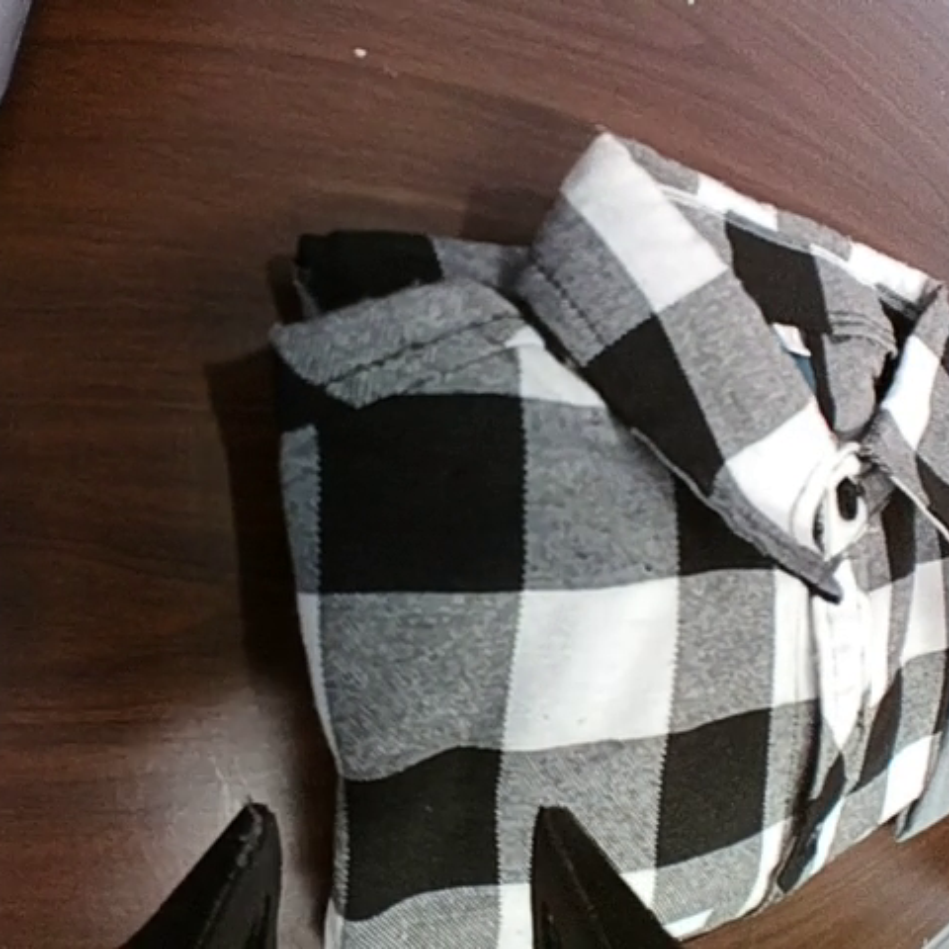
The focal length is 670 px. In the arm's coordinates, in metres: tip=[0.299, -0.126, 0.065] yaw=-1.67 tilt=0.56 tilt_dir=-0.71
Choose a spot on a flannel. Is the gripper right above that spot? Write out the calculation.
Flannel: pixel (629, 475)
Where the gripper would land: (364, 786)
Error right in the picture ≈ 0.054 m
Error up in the picture ≈ 0.058 m
Picture right, in the arm's axes = (cos(yaw), sin(yaw)) = (cos(-1.67), sin(-1.67)) = (-0.099, -0.995)
Picture up, in the arm's axes = (-sin(yaw), cos(yaw)) = (0.995, -0.099)
Move = error right × picture right + error up × picture up = 0.054 × (-0.099, -0.995) + 0.058 × (0.995, -0.099) = (0.052, -0.059) m
Goal = tip + move = (0.299, -0.126) + (0.052, -0.059) = (0.351, -0.185) m
Length of the move = √(0.052² + (-0.059)²) = 0.079 m
Lined up (within 0.02 m)? 0.079 ≥ 0.02, so no
